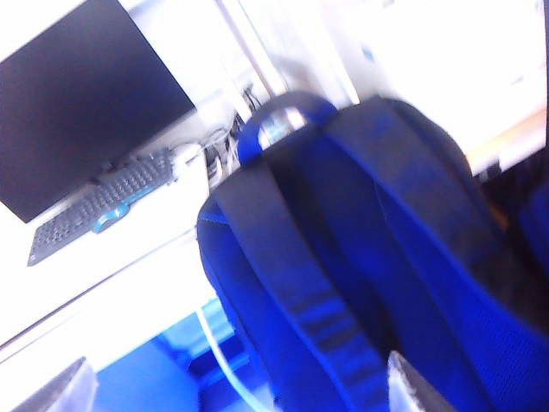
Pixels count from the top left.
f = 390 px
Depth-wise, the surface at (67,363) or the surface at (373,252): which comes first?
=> The surface at (373,252)
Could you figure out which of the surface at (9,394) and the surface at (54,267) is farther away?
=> The surface at (54,267)
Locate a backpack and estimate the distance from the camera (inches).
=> (343,259), 16.1 in
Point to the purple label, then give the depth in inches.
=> I can't tell, because I don't see any purple label.
